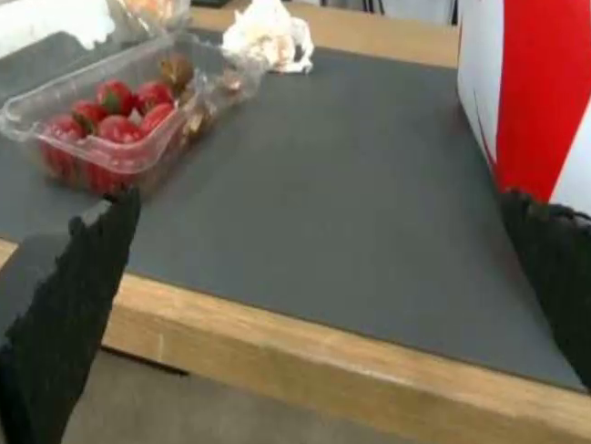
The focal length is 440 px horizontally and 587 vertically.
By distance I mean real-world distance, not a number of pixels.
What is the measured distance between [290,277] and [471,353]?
0.09 m

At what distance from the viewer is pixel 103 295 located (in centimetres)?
10.6

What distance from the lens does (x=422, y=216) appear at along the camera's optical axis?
27.8 cm

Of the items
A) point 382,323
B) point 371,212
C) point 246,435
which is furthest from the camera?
point 246,435

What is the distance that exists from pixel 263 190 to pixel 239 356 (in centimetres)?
10.6

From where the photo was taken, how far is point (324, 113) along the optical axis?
0.39 metres

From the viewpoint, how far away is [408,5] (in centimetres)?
279.0

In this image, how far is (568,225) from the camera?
0.330ft

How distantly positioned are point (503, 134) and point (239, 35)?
30.0cm

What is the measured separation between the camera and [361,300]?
0.706 ft

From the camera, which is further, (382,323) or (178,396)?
(178,396)

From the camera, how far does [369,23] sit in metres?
0.68

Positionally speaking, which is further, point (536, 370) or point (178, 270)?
point (178, 270)

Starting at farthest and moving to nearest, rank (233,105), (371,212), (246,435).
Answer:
(246,435) > (233,105) > (371,212)

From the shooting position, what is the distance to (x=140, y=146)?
247 millimetres

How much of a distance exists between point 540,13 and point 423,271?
4.18 inches

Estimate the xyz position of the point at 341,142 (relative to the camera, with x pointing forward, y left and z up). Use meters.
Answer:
(0.348, -0.037, 0.047)

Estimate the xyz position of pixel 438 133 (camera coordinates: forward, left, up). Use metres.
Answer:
(0.379, -0.122, 0.057)

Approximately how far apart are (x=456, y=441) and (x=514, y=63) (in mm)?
136

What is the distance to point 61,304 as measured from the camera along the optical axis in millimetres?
89

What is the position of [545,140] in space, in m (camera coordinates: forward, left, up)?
(0.200, -0.112, 0.027)

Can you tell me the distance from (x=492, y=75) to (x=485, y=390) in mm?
129

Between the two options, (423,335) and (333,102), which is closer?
(423,335)
